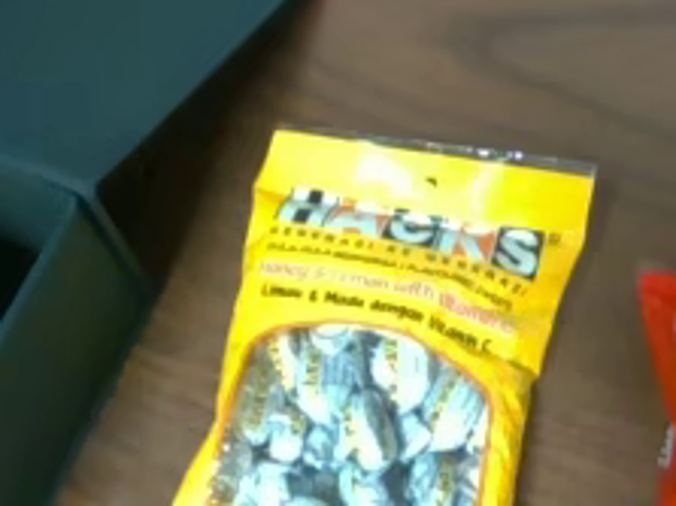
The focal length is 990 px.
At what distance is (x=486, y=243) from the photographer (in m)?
0.323

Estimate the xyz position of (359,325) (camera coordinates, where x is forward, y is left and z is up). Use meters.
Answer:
(0.310, -0.007, -0.023)

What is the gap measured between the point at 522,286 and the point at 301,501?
98mm

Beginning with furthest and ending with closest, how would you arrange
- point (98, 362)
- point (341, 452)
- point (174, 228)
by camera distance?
point (174, 228) > point (98, 362) > point (341, 452)

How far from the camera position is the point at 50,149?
0.931 feet

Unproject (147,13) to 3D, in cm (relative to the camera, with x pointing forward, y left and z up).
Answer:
(34.3, 6.7, 8.4)

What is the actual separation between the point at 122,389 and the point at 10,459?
0.183 ft

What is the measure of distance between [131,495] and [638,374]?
171mm

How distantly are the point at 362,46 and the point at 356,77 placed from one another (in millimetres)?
14

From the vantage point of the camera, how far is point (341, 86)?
37.8 centimetres

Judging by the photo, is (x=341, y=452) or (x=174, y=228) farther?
(x=174, y=228)

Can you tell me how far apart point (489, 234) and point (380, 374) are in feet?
0.197

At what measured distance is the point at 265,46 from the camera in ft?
1.273

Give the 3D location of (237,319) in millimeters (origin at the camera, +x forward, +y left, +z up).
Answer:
(321, 33, -22)

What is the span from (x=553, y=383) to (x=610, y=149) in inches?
3.59

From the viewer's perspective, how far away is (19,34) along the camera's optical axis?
0.325 metres

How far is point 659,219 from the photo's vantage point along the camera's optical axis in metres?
0.346

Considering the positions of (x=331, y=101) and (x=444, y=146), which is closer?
(x=444, y=146)

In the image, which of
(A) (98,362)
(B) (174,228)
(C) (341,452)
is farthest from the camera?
(B) (174,228)

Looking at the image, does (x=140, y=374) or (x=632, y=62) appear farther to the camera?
(x=632, y=62)

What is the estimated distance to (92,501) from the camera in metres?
0.324

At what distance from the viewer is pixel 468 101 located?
0.371m

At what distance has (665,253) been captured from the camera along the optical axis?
1.119ft
